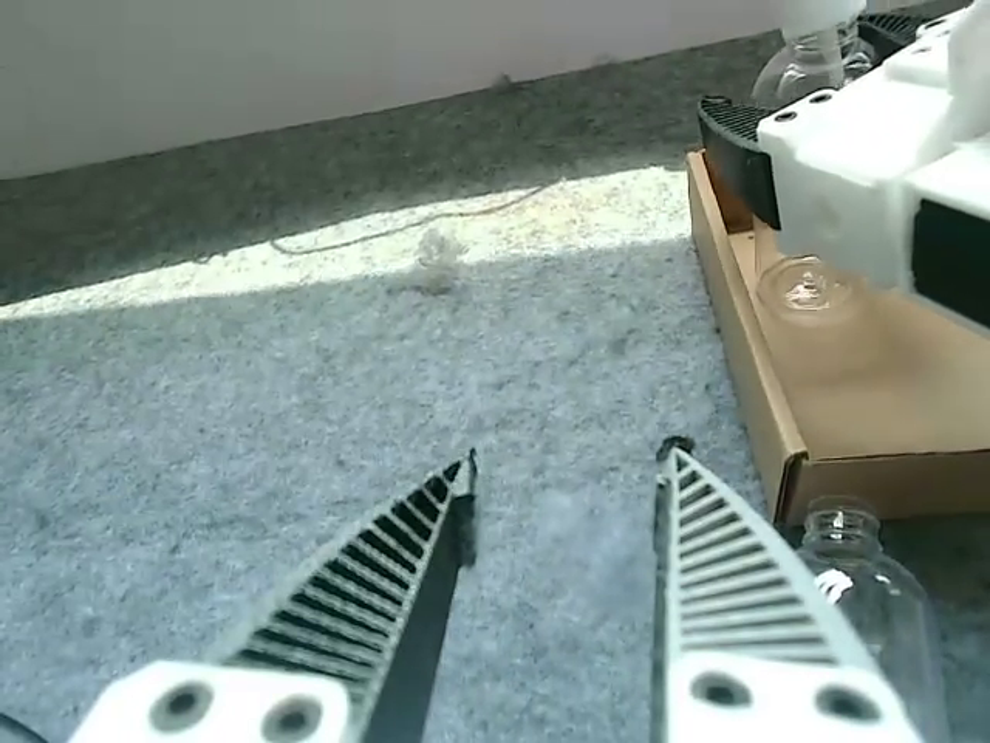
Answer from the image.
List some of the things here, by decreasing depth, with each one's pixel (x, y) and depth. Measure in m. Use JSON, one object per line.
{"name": "cardboard box", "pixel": [890, 409], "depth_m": 0.238}
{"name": "clear plastic bottle", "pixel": [832, 58], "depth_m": 0.214}
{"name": "clear plastic bottle", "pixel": [887, 606], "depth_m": 0.196}

